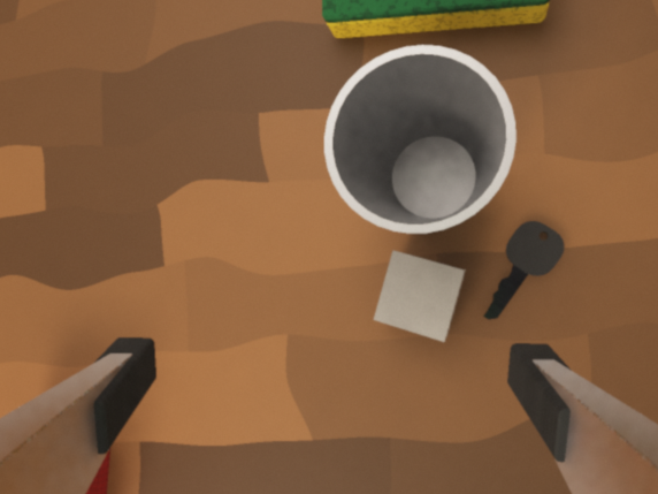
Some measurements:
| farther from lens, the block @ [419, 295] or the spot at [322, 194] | the spot at [322, 194] |
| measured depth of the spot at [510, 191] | 27.0 cm |
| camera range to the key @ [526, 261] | 26.4 cm |
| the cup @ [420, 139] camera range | 27.8 cm |
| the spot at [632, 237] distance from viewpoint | 25.6 cm |
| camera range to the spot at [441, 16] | 26.4 cm |
